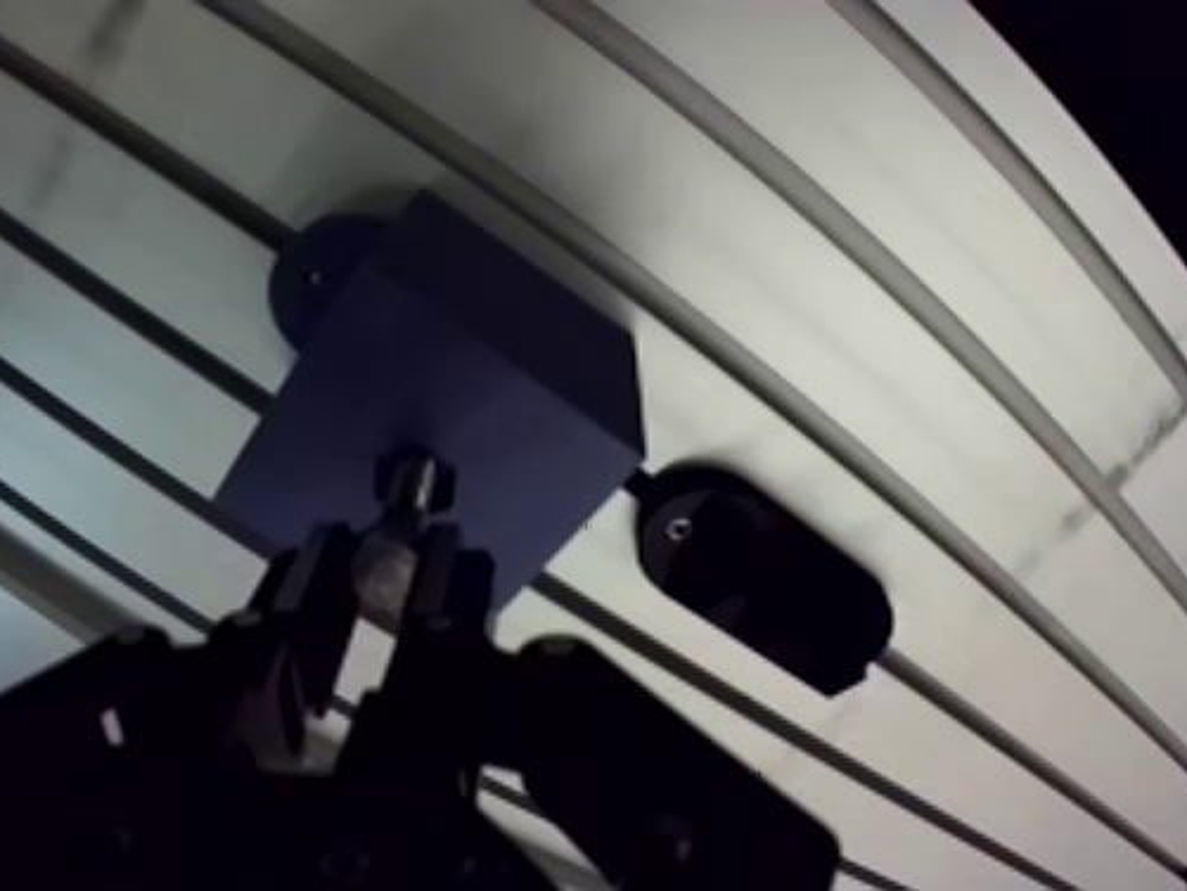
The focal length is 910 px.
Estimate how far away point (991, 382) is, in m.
0.27
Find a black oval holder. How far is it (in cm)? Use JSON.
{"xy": [759, 574], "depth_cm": 28.6}
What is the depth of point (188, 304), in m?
0.26
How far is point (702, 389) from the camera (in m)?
0.27
